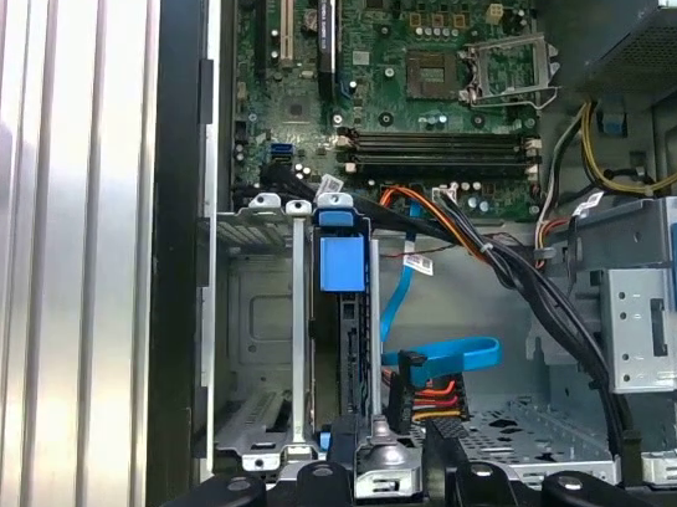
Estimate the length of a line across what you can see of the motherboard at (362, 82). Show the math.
Actual size ≈ 24.1 cm
Edge pixels: (236, 82), (545, 82)
Apparent size = 545 - 236 = 309 px
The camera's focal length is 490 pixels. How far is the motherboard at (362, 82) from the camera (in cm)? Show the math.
Distance from the camera = focal length · actual size / apparent size = 490 · 24.1 / 309 = 38.2 cm
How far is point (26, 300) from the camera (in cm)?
37.8
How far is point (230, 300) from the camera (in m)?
0.385
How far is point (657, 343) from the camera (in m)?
0.242
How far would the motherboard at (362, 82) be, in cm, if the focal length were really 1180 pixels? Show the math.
Distance from the camera = focal length · actual size / apparent size = 1180 · 24.1 / 309 = 92.0 cm
